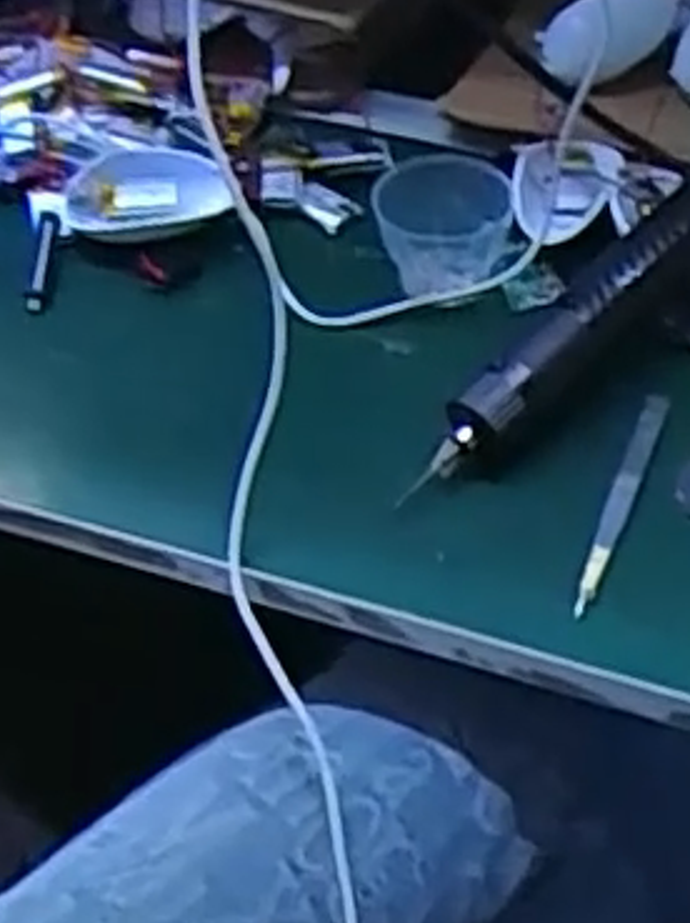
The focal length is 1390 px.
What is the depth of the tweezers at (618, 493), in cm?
56.0
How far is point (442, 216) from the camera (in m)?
0.63
